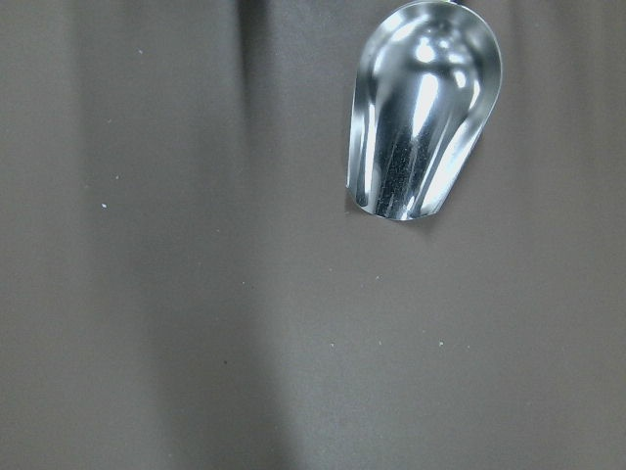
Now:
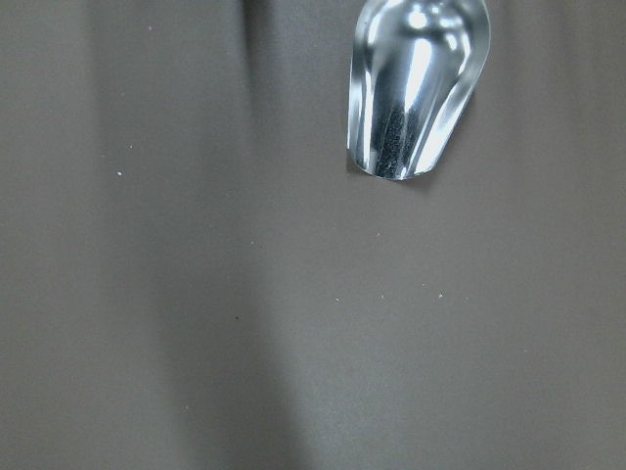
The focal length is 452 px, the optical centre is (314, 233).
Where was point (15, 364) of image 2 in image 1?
out of view
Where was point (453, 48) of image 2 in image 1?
[461, 85]
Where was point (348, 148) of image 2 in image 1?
[348, 185]
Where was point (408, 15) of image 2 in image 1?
[415, 47]
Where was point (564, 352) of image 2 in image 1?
[571, 406]
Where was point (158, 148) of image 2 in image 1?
[146, 179]
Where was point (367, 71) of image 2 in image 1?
[370, 104]
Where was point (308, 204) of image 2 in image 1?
[304, 242]
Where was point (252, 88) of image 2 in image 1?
[248, 118]
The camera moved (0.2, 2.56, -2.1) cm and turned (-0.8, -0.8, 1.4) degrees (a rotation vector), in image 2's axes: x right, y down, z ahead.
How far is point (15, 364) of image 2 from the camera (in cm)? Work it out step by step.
In image 1: out of view, so can't triangulate
Estimated depth ≈ 36.3 cm
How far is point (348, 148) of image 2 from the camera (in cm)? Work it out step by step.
In image 1: (348, 185)
Lens distortion: small
With the camera's turn undone = (348, 185) rotated by (0.8, 0.8, -1.4) degrees = (353, 178)
Shift in y = 178 - 148 = 30 px
Pixels from centre = 178 - 233 = -55 px
Depth = (focal length · move down - pixels from centre · move ahead) / shift = (452 · 2.56 - (-55) · (-2.1)) / 30 = (1157.12 - 115.5) / 30 = 1041.62 / 30 = 34.7 cm
